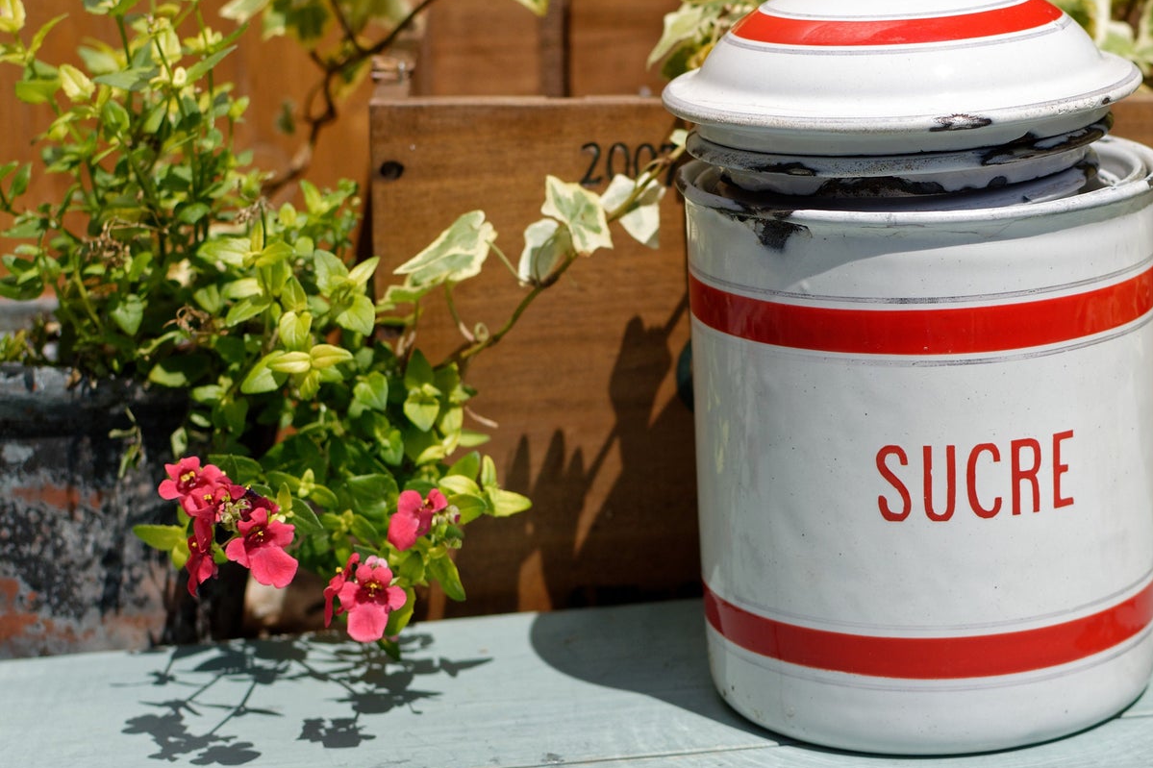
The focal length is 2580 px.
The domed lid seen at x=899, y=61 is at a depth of 26.1 inches.
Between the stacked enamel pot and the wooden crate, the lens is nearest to the stacked enamel pot.
